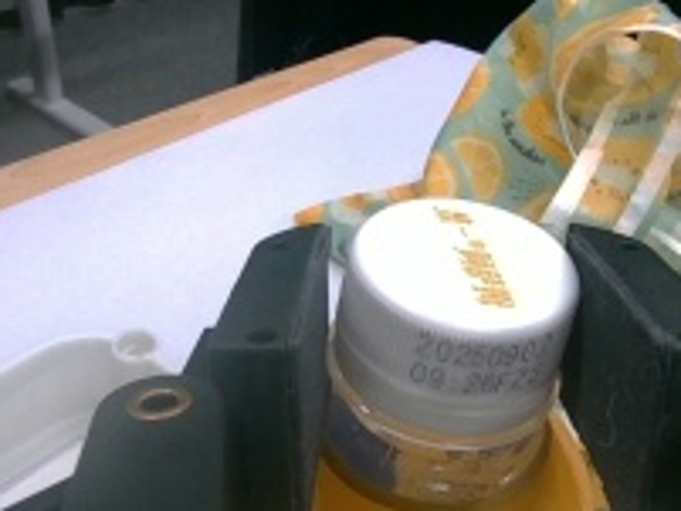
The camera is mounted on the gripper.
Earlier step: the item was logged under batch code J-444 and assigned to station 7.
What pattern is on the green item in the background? It has a print of orange citrus fruits and slices.
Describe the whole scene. A capped bottle stands between two dark gripper jaws. Behind it are a white surface with a wooden edge and a green item with an orange-fruit pattern. A pale plastic piece is at the lower left, and a grey floor shows in the background.
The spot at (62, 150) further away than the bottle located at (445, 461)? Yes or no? Yes
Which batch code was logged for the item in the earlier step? The batch code logged was J-444.
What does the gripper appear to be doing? It seems to be gripping a bottle or getting ready to grip it.
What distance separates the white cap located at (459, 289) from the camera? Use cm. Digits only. 9.1
